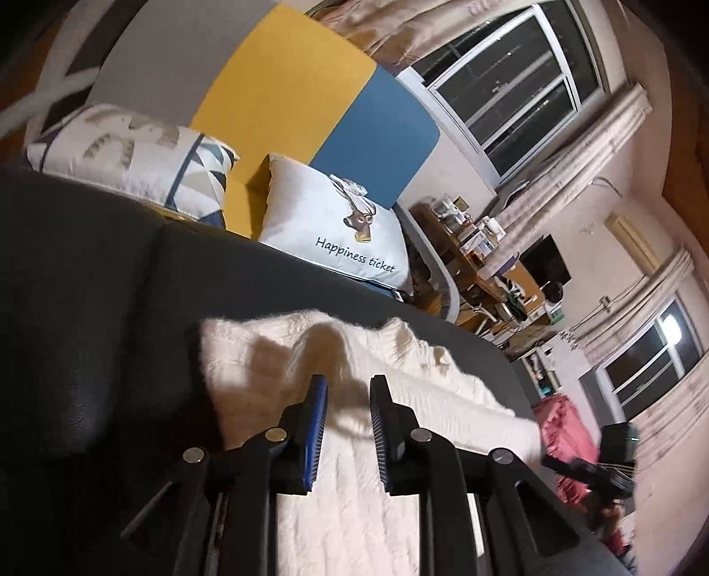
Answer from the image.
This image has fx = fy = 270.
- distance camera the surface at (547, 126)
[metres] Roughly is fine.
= 1.10
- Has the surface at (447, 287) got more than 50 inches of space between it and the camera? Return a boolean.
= false
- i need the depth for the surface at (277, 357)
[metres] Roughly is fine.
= 0.18
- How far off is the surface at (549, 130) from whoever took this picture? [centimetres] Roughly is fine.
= 112
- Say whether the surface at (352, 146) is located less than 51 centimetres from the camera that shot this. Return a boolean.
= false
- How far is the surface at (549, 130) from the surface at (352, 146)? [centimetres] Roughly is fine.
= 150
